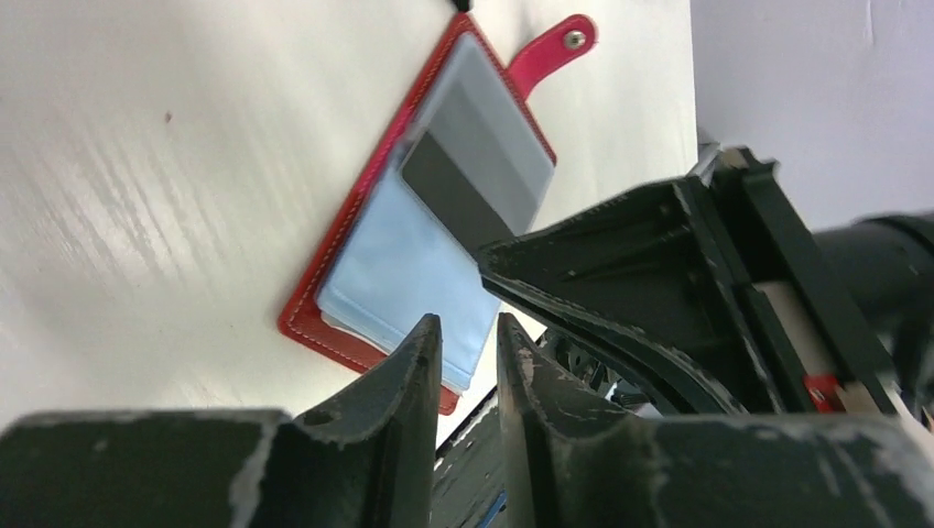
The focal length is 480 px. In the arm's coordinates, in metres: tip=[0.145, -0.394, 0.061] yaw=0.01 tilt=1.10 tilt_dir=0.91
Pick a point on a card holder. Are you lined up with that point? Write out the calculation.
Card holder: pixel (303, 325)
Where the gripper would land, going straight down: (370, 306)
Offset right in the image: about -0.024 m
Offset up in the image: about -0.004 m
Image right, in the arm's axes = (cos(yaw), sin(yaw)) = (cos(0.01), sin(0.01)) = (1.000, 0.010)
Image up, in the arm's axes = (-sin(yaw), cos(yaw)) = (-0.010, 1.000)
Move = offset right * image right + offset up * image up = -0.024 * (1.000, 0.010) + (-0.004) * (-0.010, 1.000) = (-0.024, -0.004) m
Target = tip + move = (0.145, -0.394) + (-0.024, -0.004) = (0.121, -0.398) m
Distance to move = sqrt((-0.024)^2 + (-0.004)^2) = 0.024 m
Lined up (within 0.02 m)? 0.024 >= 0.02, so no
